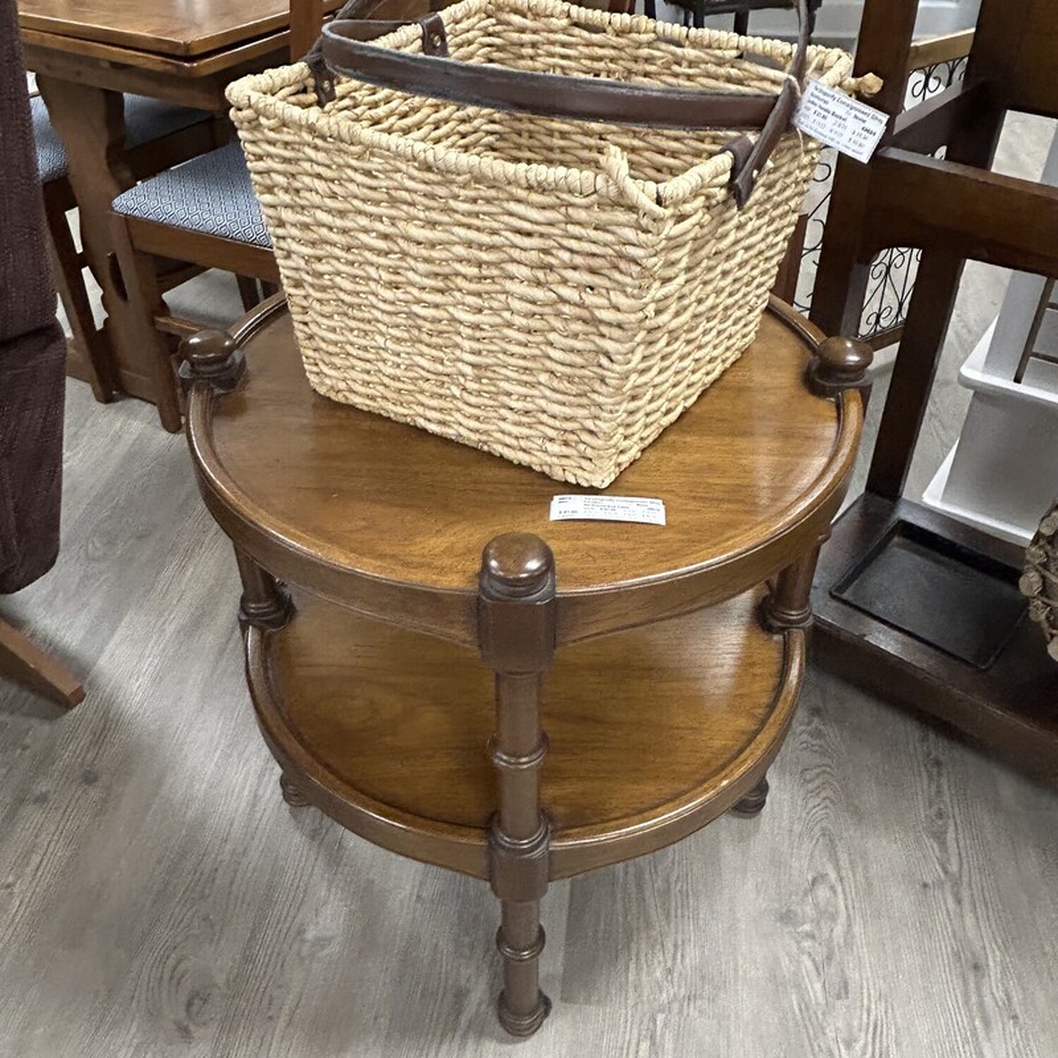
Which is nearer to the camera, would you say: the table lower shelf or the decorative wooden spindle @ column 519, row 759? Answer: The decorative wooden spindle
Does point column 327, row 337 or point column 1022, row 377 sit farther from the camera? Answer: Point column 1022, row 377
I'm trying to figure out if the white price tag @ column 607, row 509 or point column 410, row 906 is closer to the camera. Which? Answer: The white price tag @ column 607, row 509
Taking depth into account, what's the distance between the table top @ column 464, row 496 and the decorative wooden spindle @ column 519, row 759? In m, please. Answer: ~0.22 m
